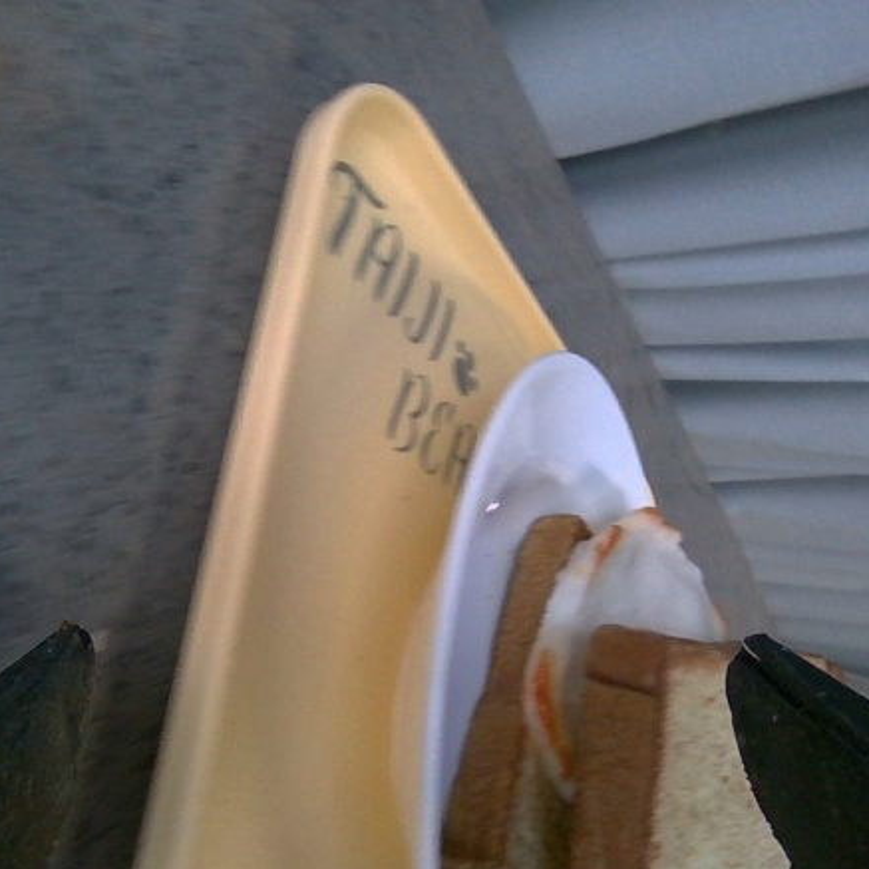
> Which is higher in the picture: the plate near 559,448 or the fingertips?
The plate near 559,448
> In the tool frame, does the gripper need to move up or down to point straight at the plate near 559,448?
Down
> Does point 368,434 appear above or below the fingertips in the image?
Above
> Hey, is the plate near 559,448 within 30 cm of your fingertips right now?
Yep
